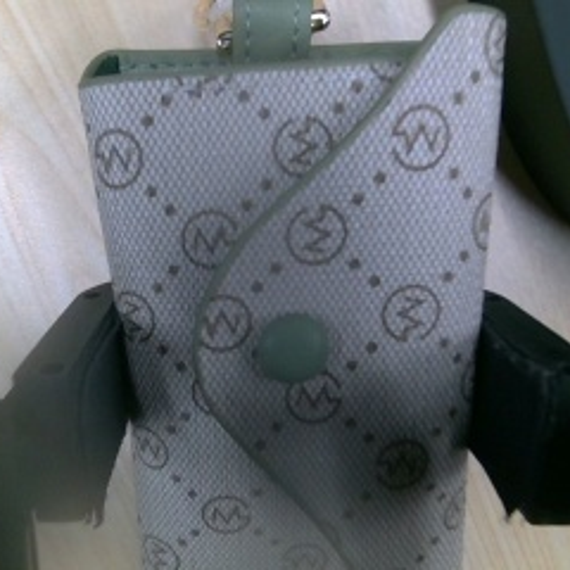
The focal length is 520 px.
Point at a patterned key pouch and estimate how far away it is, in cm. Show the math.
Position in the image: (288, 321)
Opposite edges: (112, 285), (480, 285)
Apparent span = 480 - 112 = 368 px
Physical span: about 5.5 cm
Depth = focal length * physical span / apparent span = 520 * 5.5 / 368 = 7.8 cm
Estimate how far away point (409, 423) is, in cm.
7.8
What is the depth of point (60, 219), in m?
0.14
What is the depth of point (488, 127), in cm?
6.9
